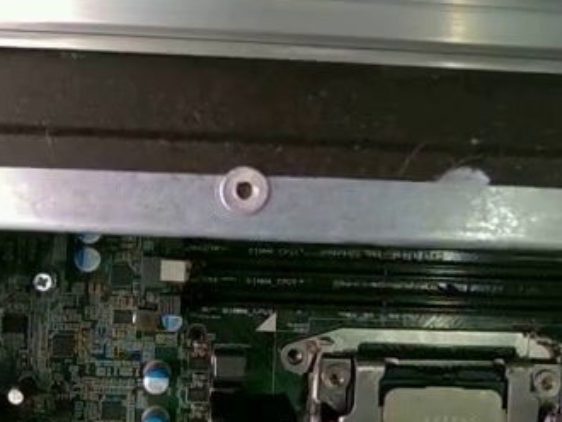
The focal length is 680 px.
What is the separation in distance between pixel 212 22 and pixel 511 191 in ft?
0.61

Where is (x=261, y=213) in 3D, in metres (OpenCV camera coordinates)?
(-0.002, 0.000, 0.070)

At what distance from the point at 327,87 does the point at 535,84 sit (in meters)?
0.02

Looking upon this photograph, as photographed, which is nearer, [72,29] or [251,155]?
[251,155]

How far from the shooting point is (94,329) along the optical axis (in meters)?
0.21

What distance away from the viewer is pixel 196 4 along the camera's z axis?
23.9 centimetres

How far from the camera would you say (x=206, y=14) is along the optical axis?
240 mm

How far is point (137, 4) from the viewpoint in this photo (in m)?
0.24

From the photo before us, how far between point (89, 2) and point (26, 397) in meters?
0.14

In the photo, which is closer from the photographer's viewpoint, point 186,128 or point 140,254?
point 186,128

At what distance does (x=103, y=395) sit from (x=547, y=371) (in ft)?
0.47

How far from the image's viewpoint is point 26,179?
6.6cm

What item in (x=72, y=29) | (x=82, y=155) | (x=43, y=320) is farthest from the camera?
(x=72, y=29)

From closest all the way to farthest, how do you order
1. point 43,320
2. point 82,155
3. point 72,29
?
point 82,155
point 43,320
point 72,29

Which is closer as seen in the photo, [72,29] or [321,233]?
[321,233]

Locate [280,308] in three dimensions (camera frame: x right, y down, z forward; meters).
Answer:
(-0.001, 0.031, 0.221)

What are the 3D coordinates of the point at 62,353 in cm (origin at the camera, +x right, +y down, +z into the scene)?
(-7.0, 4.6, 21.4)

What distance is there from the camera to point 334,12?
0.25 meters

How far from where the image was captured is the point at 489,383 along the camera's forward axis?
22.9 centimetres

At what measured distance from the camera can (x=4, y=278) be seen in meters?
0.21

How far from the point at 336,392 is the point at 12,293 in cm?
10.8

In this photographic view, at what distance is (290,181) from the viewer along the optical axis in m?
0.07
